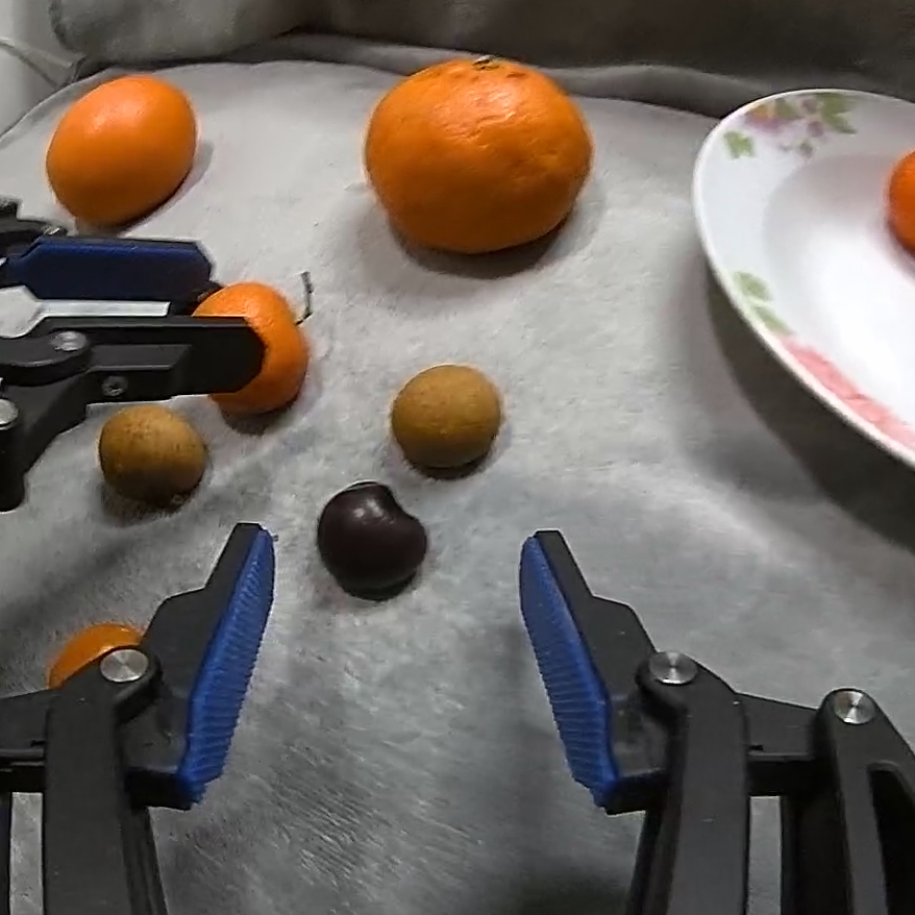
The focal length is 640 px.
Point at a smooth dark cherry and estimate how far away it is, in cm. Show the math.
Location: (371, 539)
Edge pixels: (330, 499), (408, 585)
Size in the image = √((408 - 330)² + (585 - 499)²) = 116 px
True size ≈ 2.6 cm
Depth = focal length × true size / size in the image = 640 × 2.6 / 116 = 14.3 cm
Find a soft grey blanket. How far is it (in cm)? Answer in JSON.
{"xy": [421, 783], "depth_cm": 10.9}
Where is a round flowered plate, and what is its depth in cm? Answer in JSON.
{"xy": [804, 307], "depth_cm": 15.3}
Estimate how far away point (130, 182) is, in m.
0.251
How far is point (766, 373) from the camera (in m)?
0.154
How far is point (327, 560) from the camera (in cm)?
13.8
